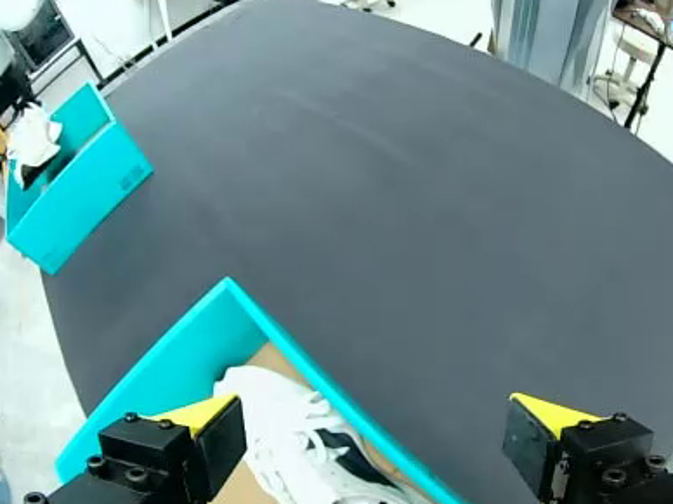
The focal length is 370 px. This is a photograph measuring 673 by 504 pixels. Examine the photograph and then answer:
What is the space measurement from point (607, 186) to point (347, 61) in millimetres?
559

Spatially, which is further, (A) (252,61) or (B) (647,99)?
(B) (647,99)

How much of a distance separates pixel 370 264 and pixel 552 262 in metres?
0.235

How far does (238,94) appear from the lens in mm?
709

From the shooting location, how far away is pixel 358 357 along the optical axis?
399 millimetres

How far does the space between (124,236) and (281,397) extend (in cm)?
44.2

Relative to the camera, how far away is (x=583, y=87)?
87.2cm

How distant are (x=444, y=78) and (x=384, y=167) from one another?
260 mm

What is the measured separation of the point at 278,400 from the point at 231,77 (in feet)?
2.379

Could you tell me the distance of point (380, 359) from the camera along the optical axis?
0.393 meters

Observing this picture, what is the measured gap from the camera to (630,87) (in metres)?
1.470

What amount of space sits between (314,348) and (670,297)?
0.485 meters

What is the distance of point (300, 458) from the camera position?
0.267m

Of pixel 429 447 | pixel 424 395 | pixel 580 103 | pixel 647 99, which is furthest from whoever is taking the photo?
pixel 647 99

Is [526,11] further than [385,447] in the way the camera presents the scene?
Yes

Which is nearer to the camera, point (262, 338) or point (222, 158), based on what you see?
point (262, 338)

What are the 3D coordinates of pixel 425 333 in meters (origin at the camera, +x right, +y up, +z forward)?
(0.100, -0.092, 0.397)

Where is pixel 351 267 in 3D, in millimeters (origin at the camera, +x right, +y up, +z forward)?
(18, -19, 456)

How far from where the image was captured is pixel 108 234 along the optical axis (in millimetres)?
581

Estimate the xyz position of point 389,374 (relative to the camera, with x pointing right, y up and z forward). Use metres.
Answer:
(0.056, -0.135, 0.382)

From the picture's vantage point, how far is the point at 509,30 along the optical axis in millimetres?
806

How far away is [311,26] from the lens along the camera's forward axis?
2.723 ft

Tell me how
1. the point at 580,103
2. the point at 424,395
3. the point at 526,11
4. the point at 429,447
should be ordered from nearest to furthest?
the point at 429,447 → the point at 424,395 → the point at 580,103 → the point at 526,11
